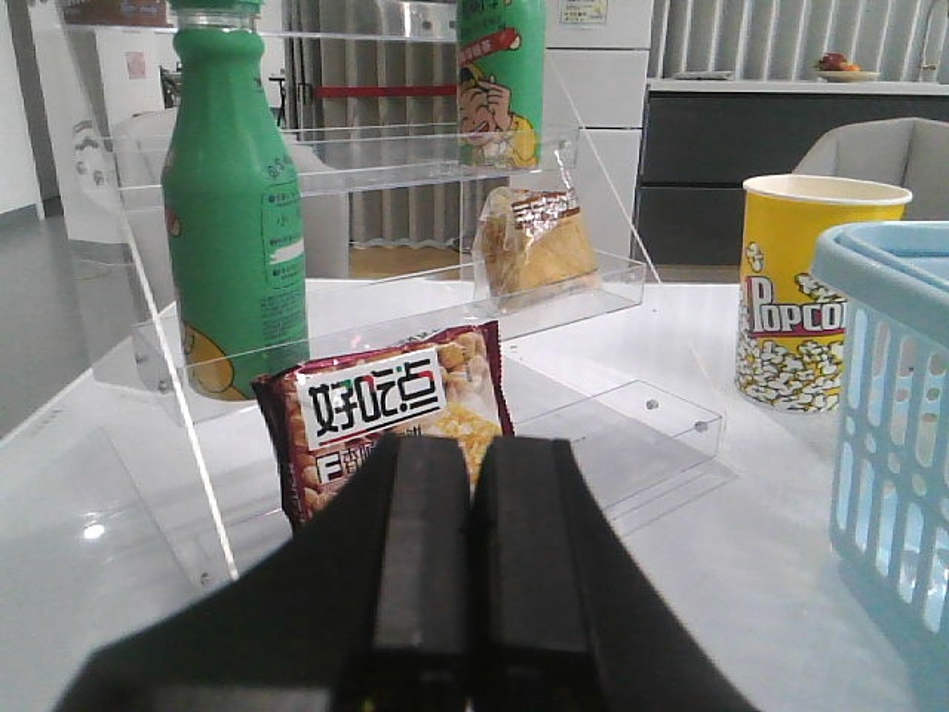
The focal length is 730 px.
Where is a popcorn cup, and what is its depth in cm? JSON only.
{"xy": [801, 289], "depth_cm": 55.7}
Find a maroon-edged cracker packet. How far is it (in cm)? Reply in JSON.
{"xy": [393, 408], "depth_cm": 37.4}
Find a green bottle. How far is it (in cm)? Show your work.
Position in the image: (230, 223)
Opposite edges: (164, 205), (300, 189)
Apparent span = sqrt((300 - 164)**2 + (205 - 189)**2) = 137 px
Real span ~ 6.4 cm
Depth = focal length * real span / apparent span = 730 * 6.4 / 137 = 34.1 cm
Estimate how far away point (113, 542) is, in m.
0.429
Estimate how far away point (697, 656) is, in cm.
7.3
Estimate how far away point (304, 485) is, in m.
0.349
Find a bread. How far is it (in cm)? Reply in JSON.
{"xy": [537, 245], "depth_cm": 49.5}
